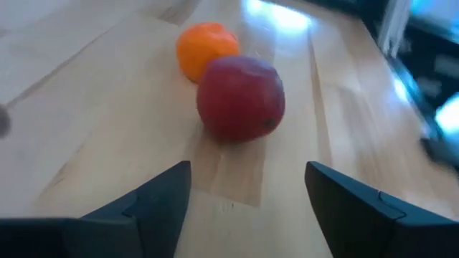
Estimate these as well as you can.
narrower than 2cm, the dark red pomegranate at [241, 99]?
nope
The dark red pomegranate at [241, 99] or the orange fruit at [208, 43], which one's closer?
Out of the orange fruit at [208, 43] and the dark red pomegranate at [241, 99], closest to the camera is the dark red pomegranate.
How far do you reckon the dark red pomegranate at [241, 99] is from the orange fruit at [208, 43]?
A string stretched from the dark red pomegranate at [241, 99] to the orange fruit at [208, 43] would measure 5.7cm.
